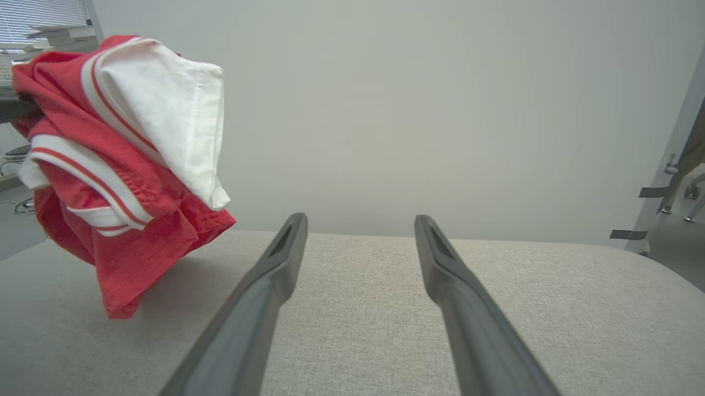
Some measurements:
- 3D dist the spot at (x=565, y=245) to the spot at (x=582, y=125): 22.6 cm
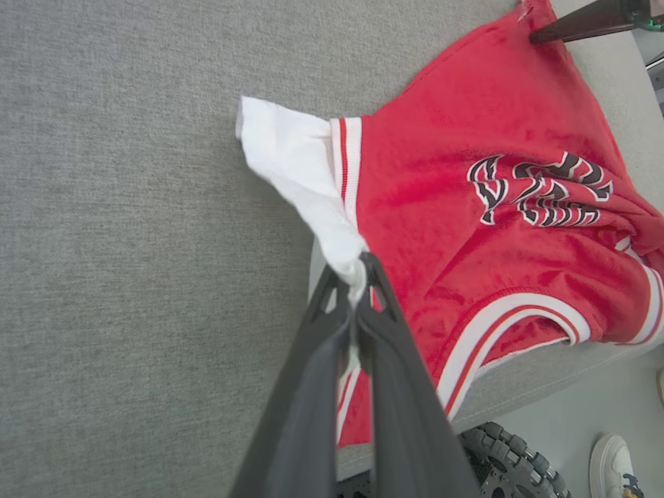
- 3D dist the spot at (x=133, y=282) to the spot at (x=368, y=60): 17.6 cm
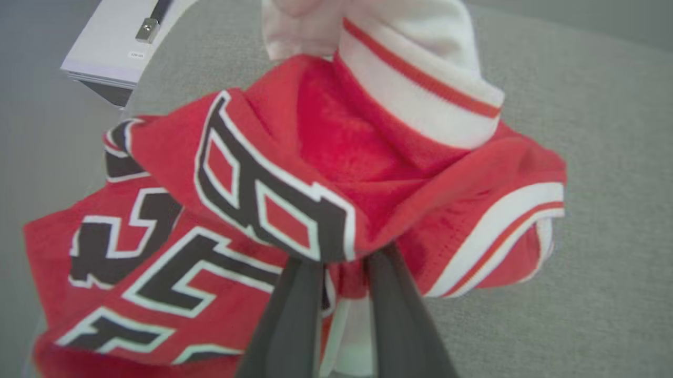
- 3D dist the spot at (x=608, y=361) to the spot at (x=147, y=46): 62.7 cm
